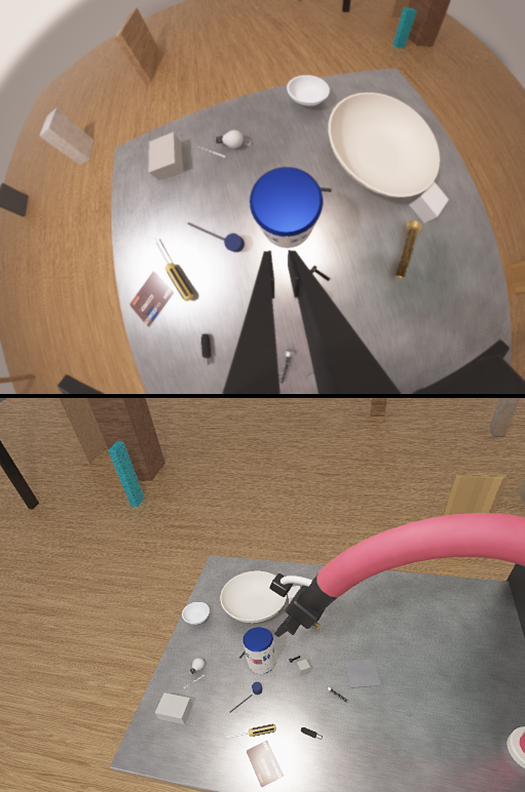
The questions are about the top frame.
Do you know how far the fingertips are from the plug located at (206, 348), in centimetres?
approximately 23.1 cm
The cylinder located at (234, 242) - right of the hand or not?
no
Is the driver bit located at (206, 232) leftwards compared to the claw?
yes
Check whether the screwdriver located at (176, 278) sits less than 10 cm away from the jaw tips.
no
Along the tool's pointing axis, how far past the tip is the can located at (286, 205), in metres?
approximately 0.079 m
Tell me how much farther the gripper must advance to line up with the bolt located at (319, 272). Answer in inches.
approximately 5.1 in
